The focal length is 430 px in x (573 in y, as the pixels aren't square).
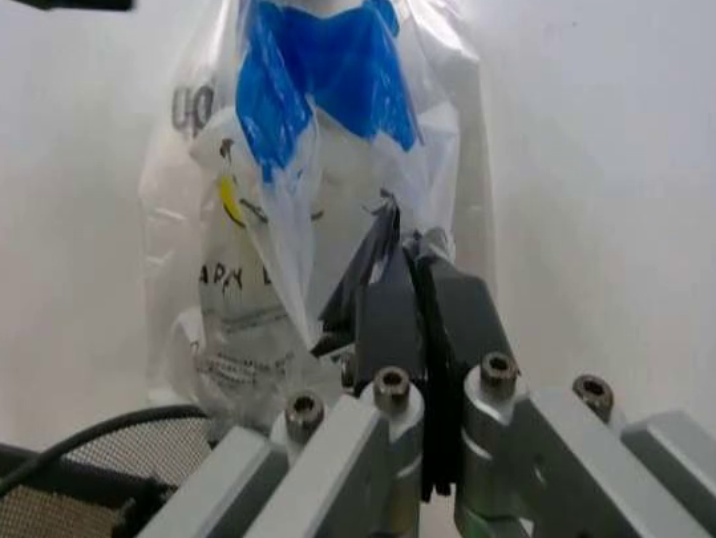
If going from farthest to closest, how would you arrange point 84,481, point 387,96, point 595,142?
point 84,481 → point 595,142 → point 387,96

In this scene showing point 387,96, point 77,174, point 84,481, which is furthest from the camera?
point 84,481

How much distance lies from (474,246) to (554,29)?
150 millimetres

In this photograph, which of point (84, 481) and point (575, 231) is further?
point (84, 481)

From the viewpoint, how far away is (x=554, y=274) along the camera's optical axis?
0.40m

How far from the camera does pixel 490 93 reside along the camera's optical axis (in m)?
0.37

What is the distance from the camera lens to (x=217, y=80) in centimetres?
38.8

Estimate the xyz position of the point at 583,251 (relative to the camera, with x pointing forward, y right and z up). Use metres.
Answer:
(0.385, 0.206, 0.012)

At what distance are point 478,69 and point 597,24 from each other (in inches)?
3.98

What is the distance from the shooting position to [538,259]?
0.40 metres

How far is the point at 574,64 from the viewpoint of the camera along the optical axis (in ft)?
1.15

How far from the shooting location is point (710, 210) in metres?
0.35

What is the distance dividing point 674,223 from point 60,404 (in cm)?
76.7

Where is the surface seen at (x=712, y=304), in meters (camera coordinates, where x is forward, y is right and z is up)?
(0.369, 0.313, -0.024)

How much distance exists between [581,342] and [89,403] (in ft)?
2.06

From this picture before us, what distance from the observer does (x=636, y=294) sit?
0.38 m

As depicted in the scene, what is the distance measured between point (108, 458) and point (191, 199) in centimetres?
38.7

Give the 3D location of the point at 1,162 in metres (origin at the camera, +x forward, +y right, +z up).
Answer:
(0.540, -0.445, 0.100)

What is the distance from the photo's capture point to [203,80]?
1.287 ft

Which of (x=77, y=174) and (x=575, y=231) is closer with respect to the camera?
(x=575, y=231)

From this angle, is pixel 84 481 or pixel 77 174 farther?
pixel 84 481

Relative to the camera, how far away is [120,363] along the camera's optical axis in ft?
1.87

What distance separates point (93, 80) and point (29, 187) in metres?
0.15
